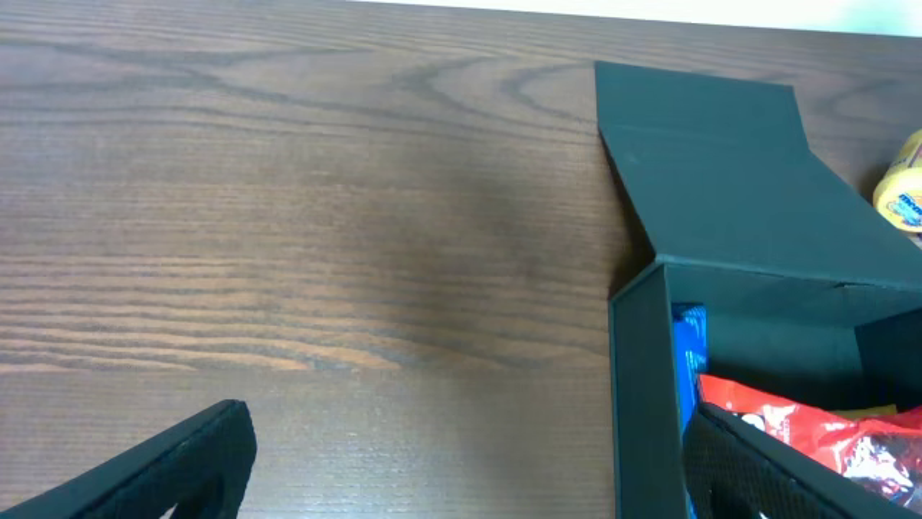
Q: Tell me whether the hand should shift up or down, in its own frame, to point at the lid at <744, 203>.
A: down
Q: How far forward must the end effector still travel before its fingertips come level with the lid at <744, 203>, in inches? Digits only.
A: 9.6
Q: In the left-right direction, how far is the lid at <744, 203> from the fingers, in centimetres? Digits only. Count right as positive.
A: 19.7
